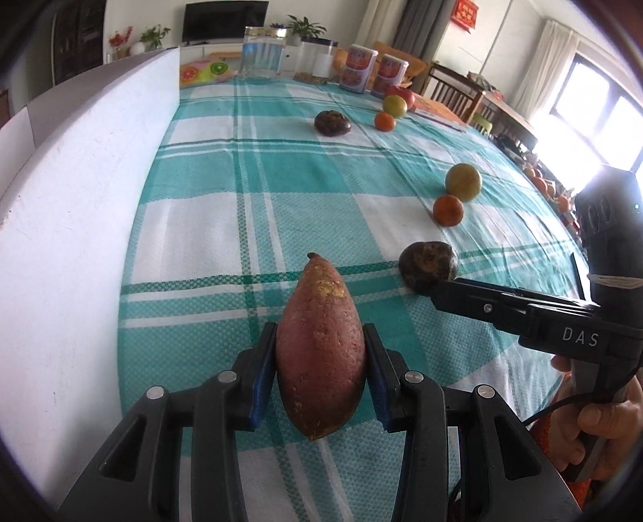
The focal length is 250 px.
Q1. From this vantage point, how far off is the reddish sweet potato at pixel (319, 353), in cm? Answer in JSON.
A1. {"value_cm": 8.6}

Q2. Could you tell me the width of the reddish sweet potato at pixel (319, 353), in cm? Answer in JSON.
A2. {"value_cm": 3.7}

